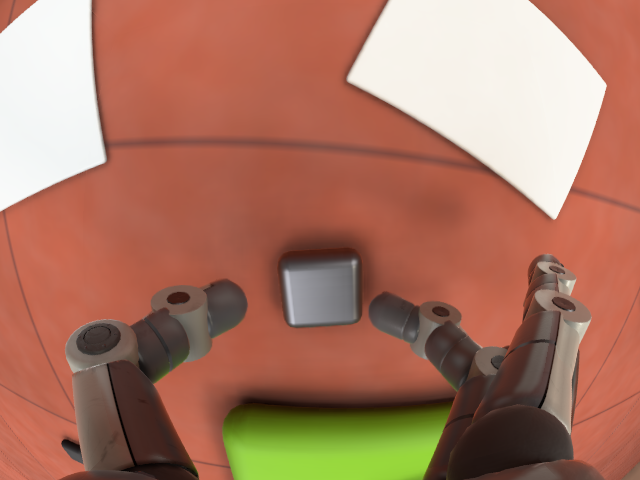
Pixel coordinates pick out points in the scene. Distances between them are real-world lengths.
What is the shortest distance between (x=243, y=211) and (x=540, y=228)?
0.689 feet

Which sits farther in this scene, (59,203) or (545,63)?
(59,203)

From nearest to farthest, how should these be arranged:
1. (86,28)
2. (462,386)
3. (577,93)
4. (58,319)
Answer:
(462,386), (86,28), (577,93), (58,319)

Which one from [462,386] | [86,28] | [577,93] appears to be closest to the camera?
[462,386]

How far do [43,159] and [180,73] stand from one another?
127 mm

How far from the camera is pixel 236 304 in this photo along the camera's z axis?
5.26 inches

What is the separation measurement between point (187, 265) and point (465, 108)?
199 mm

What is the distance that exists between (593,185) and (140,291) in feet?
1.195

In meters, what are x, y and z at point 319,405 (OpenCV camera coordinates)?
(0.000, 0.141, 0.230)

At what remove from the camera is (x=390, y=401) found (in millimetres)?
232

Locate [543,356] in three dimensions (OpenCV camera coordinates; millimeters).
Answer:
(51, 26, 52)

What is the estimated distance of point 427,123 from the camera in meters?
0.156

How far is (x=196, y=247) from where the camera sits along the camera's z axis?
0.181 m

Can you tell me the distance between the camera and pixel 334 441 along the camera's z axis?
0.189 m

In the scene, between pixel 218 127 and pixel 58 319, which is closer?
pixel 218 127

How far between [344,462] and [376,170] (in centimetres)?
21.3

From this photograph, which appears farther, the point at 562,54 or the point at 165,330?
the point at 562,54

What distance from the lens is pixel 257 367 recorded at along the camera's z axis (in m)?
0.214

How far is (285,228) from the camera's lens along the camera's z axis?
0.178 meters

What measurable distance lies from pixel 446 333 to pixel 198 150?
0.161 metres

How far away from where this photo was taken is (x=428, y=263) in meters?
0.189

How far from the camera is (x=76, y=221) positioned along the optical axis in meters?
0.171

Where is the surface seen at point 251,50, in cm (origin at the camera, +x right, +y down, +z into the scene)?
(-3.8, -10.6, 14.3)
